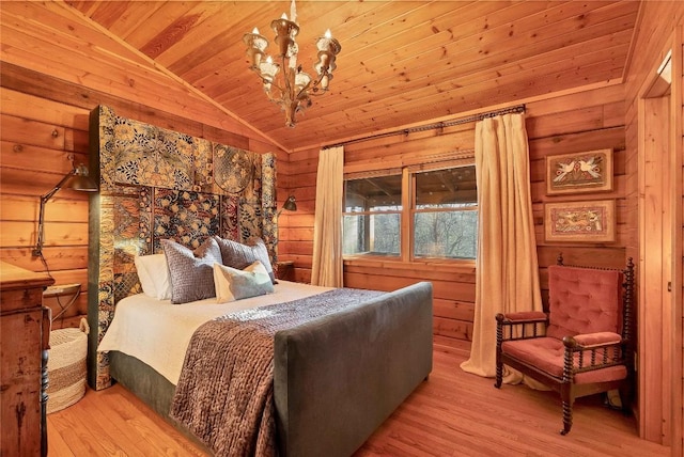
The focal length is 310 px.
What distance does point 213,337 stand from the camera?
1.65 m

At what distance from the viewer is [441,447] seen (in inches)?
70.0

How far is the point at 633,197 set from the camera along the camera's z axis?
7.00 ft

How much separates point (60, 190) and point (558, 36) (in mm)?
3787

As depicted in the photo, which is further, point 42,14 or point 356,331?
point 42,14

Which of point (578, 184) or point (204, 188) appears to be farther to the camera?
point (204, 188)

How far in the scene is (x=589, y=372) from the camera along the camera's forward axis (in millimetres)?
1979

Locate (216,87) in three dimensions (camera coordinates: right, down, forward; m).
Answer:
(-1.26, -1.42, 3.15)

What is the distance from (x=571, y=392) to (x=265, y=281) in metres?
2.21

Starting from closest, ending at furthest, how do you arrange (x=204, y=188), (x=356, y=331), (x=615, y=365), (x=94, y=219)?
(x=356, y=331), (x=615, y=365), (x=94, y=219), (x=204, y=188)

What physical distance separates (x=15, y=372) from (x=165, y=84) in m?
2.88

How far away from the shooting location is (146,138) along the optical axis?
275cm

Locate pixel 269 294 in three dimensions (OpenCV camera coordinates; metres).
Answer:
(-0.60, 0.55, 2.63)

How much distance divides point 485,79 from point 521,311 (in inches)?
77.1

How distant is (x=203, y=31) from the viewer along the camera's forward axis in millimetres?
2430

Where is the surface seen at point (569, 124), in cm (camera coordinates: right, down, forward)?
(185, -85, 256)

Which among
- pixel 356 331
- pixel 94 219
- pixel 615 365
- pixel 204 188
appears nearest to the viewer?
pixel 356 331

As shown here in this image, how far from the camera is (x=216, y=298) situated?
2.41 m

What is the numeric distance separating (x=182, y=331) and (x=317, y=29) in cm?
225

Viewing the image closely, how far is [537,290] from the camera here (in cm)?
261

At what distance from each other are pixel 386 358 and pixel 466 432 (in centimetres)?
66

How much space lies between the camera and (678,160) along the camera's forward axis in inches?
51.7

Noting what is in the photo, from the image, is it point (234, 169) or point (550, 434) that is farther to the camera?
point (234, 169)
